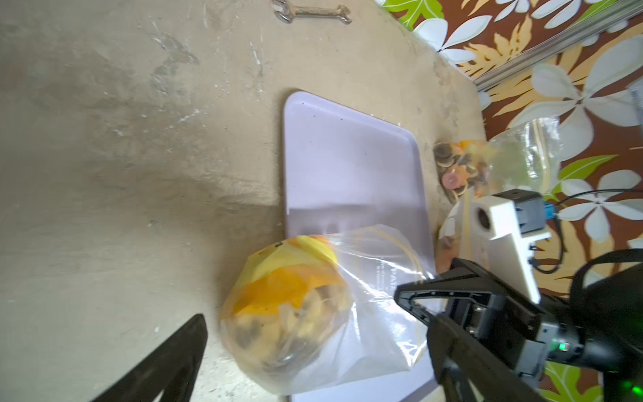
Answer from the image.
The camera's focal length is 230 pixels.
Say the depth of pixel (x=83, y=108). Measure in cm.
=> 17.1
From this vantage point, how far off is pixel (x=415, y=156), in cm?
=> 41.6
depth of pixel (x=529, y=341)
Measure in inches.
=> 7.0
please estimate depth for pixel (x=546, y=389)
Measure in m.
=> 0.568
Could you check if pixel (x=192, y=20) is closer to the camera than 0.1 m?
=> no
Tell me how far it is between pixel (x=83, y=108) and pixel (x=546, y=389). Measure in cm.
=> 97.4
